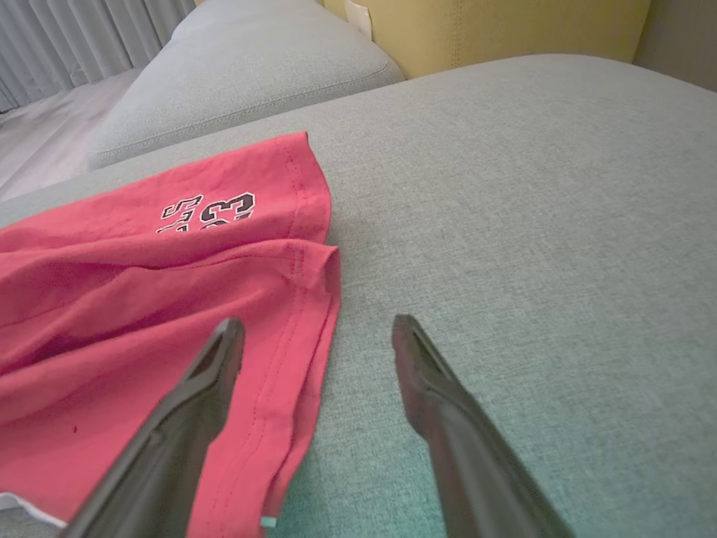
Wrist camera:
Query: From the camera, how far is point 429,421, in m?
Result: roughly 0.081 m
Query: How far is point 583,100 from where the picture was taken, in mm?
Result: roughly 303 mm
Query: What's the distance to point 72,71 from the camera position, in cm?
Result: roughly 294.0 cm
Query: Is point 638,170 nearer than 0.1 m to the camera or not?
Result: no
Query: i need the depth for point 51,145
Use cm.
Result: roughly 184.3 cm
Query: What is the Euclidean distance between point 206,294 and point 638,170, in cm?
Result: roughly 24.2 cm
